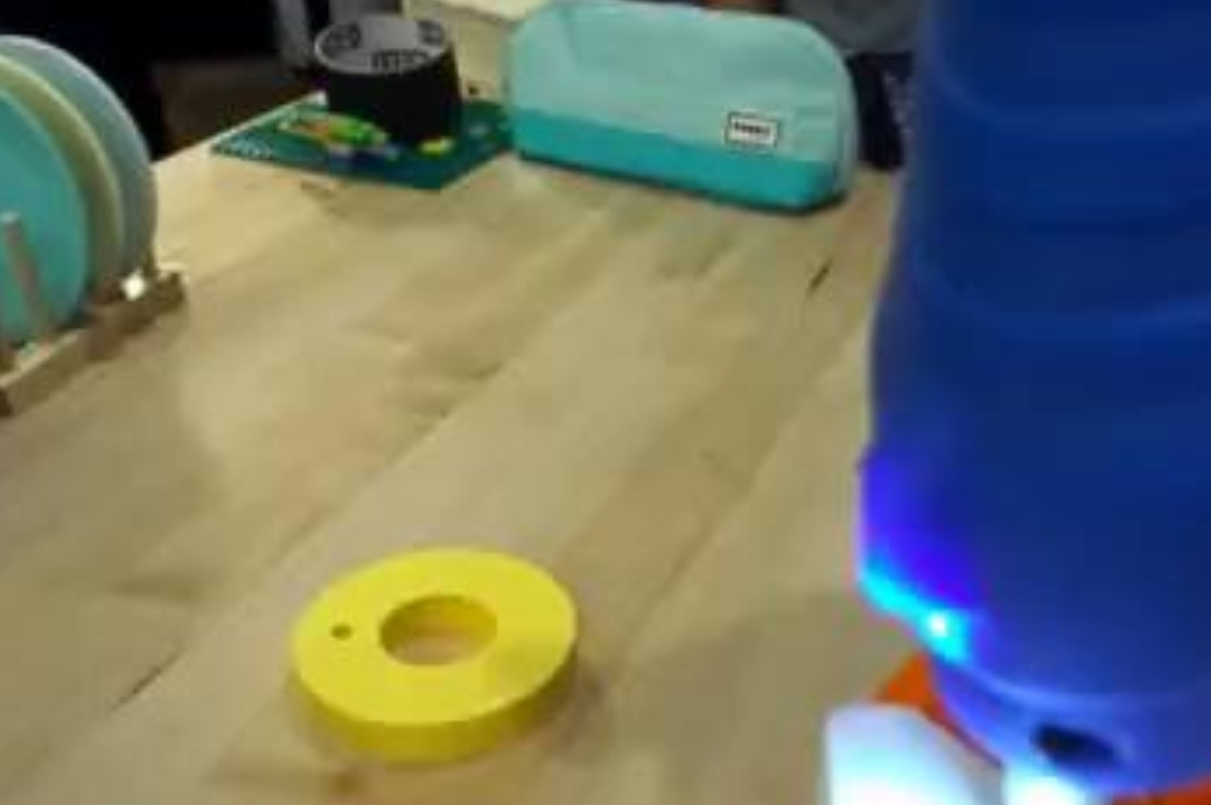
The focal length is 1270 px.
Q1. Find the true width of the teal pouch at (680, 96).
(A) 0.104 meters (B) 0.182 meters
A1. A

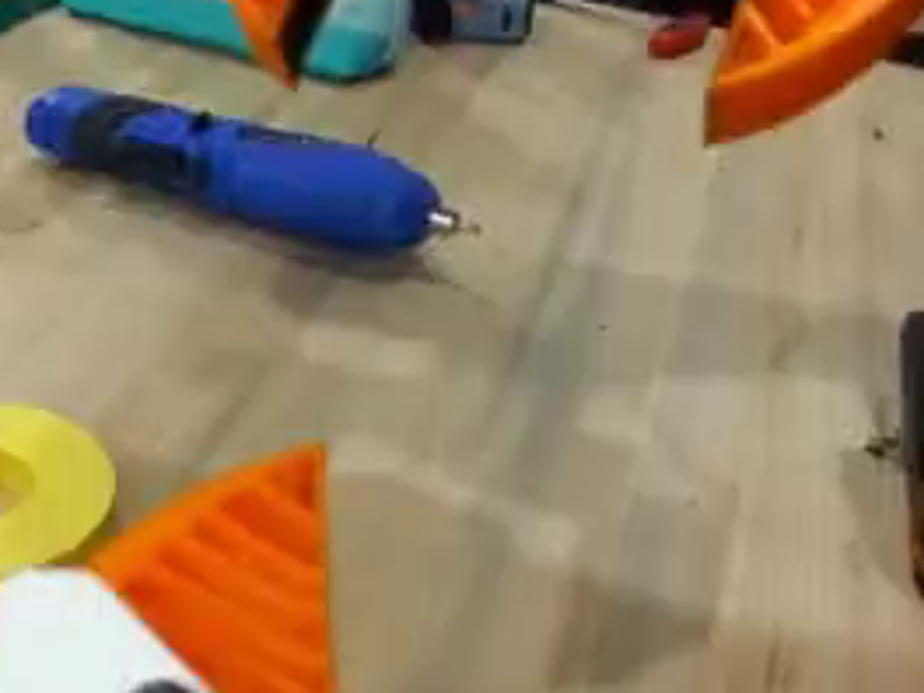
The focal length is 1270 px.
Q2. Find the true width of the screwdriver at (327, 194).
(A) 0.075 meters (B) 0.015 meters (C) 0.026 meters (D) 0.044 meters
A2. D

